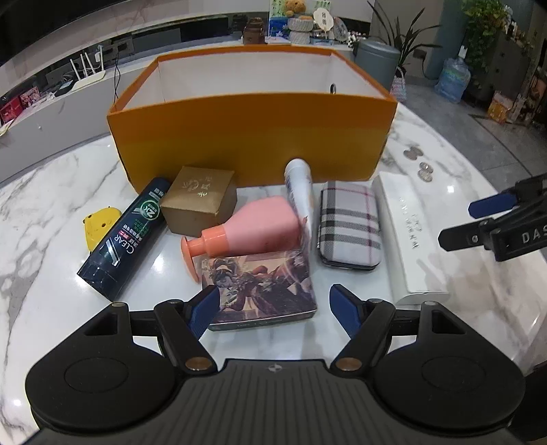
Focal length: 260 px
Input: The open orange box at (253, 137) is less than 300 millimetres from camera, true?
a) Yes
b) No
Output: a)
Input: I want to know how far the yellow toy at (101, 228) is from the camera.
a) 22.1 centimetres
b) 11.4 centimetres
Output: a)
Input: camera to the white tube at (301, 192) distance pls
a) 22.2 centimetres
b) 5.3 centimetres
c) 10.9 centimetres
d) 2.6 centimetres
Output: a)
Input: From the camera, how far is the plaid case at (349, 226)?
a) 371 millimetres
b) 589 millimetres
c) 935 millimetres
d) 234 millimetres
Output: d)
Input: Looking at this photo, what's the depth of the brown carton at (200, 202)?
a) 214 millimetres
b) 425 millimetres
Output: a)
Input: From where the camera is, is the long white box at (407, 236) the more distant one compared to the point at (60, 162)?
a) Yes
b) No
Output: b)
